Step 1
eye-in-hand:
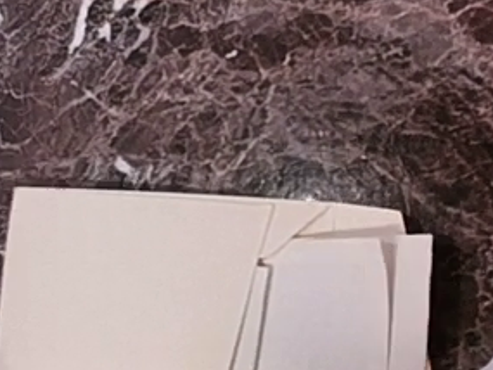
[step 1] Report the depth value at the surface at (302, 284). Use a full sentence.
From the lens, the surface at (302, 284) is about 13.4 centimetres away.
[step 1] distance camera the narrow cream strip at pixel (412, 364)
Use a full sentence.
Measured from the camera, the narrow cream strip at pixel (412, 364) is 11.7 centimetres away.
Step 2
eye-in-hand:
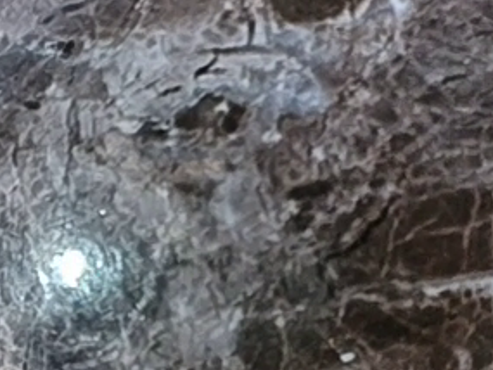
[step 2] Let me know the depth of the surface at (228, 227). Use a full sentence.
The camera sees the surface at (228, 227) at a depth of 9.2 centimetres.
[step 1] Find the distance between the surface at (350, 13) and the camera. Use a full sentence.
The estimated depth of the surface at (350, 13) from the camera is 14.2 centimetres.
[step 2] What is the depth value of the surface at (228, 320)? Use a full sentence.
Looking through the camera, the surface at (228, 320) is about 9.3 centimetres away.
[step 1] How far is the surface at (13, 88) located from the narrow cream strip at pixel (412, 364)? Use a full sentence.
The estimated distance from the narrow cream strip at pixel (412, 364) to the surface at (13, 88) is 17.0 centimetres.
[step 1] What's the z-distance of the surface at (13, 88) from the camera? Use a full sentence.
The camera sees the surface at (13, 88) at a depth of 21.0 centimetres.
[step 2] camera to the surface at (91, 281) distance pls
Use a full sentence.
The estimated depth of the surface at (91, 281) from the camera is 9.8 centimetres.
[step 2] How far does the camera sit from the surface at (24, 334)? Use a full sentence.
The camera is separated from the surface at (24, 334) by 10.2 centimetres.
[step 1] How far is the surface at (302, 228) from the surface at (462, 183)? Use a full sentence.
The distance of the surface at (302, 228) from the surface at (462, 183) is about 3.8 centimetres.
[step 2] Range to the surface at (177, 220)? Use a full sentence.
Measured from the camera, the surface at (177, 220) is 9.4 centimetres away.
